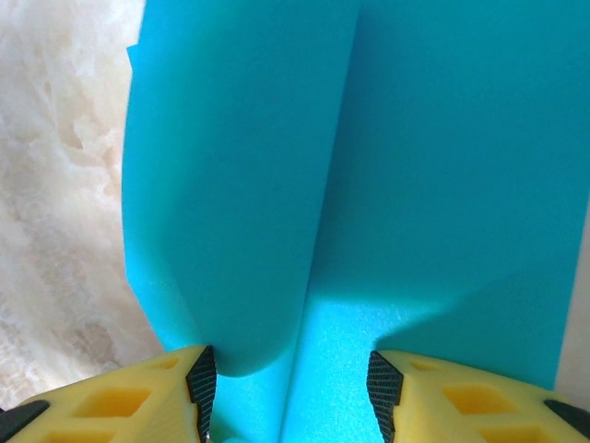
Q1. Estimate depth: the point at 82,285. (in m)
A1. ~0.170 m.

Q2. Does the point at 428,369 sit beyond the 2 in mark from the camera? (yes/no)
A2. Yes.

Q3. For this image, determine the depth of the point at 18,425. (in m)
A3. ~0.059 m.

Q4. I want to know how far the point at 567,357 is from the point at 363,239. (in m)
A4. ~0.044 m.

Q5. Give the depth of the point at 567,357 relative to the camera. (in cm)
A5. ~6.7 cm.

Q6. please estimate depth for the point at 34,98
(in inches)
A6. ~5.3 in.

